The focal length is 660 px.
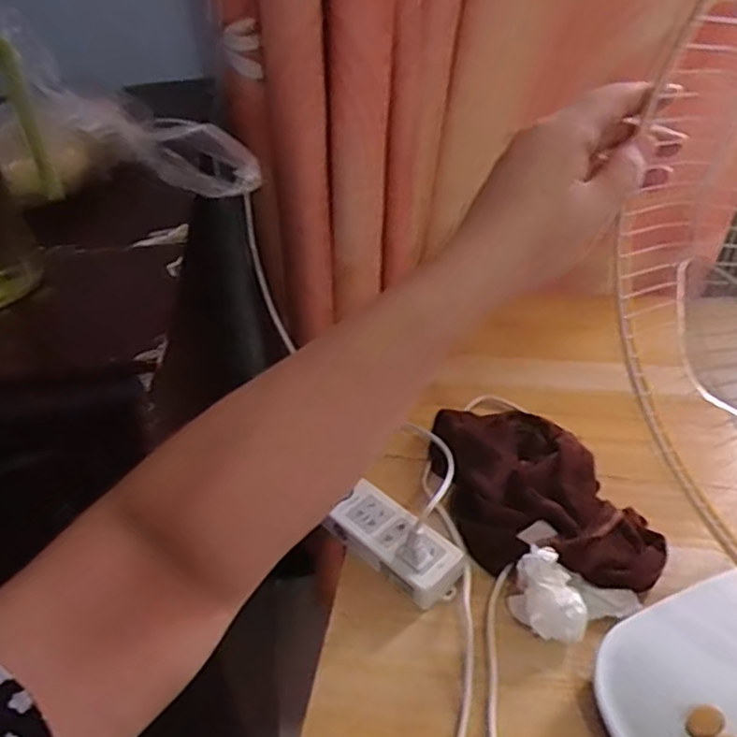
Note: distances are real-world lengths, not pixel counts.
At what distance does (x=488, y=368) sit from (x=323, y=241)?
26.0 centimetres

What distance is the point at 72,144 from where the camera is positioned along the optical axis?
482 millimetres

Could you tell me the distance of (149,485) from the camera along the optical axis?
0.32 meters

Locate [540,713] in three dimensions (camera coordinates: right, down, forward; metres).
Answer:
(0.131, 0.263, 0.503)

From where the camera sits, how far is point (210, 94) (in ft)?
2.68

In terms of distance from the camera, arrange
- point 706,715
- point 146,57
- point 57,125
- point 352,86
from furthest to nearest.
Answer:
point 146,57 → point 352,86 → point 57,125 → point 706,715

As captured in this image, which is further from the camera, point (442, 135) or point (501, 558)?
point (442, 135)

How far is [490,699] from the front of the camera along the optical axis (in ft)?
1.67

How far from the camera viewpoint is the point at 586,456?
2.050 ft

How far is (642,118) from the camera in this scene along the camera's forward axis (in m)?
0.33

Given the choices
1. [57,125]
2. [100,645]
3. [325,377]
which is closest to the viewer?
[100,645]

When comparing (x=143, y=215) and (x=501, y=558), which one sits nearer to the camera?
(x=143, y=215)

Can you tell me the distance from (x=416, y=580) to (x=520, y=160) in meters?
0.37

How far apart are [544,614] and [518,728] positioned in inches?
3.35

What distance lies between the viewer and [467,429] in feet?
2.19

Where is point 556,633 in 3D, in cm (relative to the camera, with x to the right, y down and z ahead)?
(14.9, 21.1, 52.5)

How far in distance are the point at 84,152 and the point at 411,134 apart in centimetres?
36.3

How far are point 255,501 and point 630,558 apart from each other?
38.7 centimetres

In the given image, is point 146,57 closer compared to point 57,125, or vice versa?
point 57,125

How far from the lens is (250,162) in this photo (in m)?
0.56

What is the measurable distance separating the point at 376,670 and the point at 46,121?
490 millimetres

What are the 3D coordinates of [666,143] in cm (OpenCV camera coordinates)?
(15.2, -11.4, 33.5)

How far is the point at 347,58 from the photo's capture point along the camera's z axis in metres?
0.64
